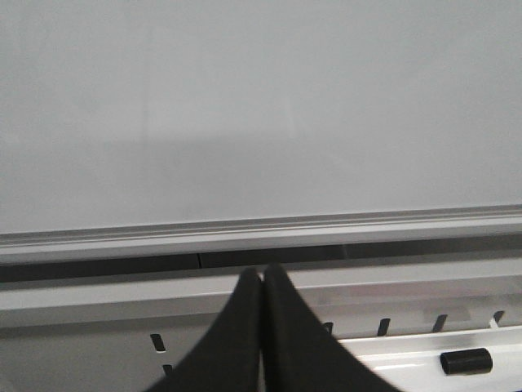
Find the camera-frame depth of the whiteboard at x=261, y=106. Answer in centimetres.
24.0 centimetres
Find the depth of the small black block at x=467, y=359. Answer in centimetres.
27.0 centimetres
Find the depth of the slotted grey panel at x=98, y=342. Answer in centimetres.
29.3 centimetres
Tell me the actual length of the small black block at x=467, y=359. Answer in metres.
0.034 metres
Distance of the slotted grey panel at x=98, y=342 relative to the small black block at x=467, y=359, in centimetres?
25.8 centimetres
